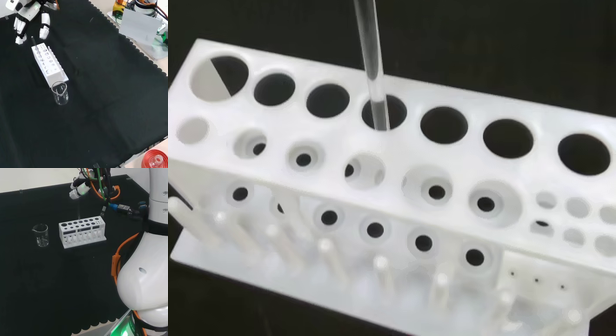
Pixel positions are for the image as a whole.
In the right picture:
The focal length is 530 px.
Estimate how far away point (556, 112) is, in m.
0.239
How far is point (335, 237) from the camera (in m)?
0.308
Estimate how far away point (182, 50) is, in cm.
40.1
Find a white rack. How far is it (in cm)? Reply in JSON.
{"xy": [408, 204], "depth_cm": 22.5}
